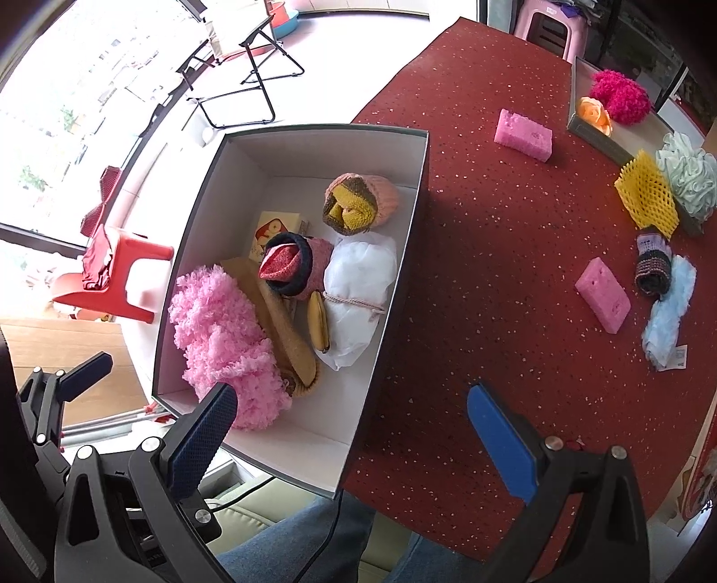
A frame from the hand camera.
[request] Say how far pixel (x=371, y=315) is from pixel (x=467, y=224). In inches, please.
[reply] 5.5
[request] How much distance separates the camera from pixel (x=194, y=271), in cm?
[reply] 22.7
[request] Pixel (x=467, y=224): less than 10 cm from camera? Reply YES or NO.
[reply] NO
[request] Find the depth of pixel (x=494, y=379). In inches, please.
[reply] 9.1
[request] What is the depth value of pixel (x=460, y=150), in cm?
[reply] 25.9
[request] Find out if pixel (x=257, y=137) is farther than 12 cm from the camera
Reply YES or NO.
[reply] YES
